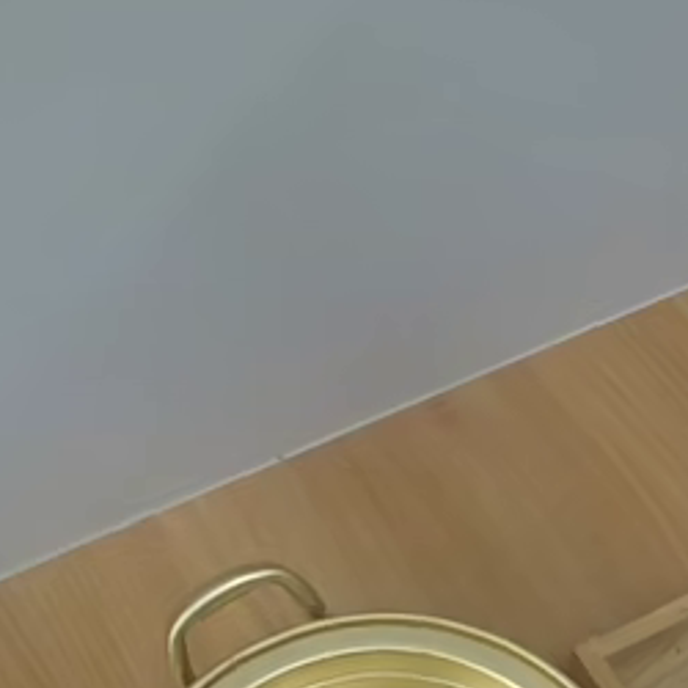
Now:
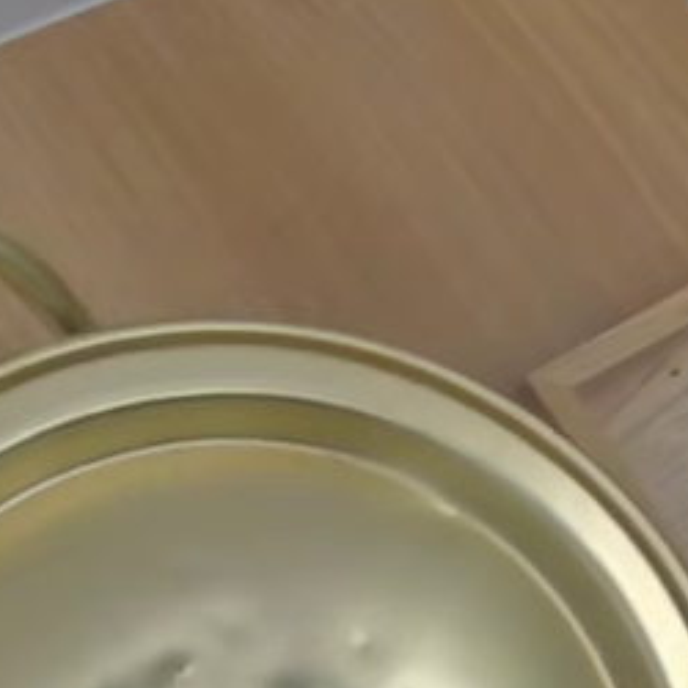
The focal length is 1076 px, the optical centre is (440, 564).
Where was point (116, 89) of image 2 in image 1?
[349, 481]
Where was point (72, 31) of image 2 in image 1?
[326, 449]
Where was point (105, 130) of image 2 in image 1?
[341, 505]
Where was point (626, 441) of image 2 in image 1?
out of view
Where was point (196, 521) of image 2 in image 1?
out of view
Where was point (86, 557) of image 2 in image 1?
out of view
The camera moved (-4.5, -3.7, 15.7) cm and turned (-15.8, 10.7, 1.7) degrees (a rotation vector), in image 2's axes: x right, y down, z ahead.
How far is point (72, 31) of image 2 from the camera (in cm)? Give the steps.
Same point in image 1: (326, 449)
Lens distortion: too large to triangulate
Depth ≈ 27.5 cm
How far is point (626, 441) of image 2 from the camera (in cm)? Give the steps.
Same point in image 1: out of view, so can't triangulate
Depth ≈ 26.2 cm
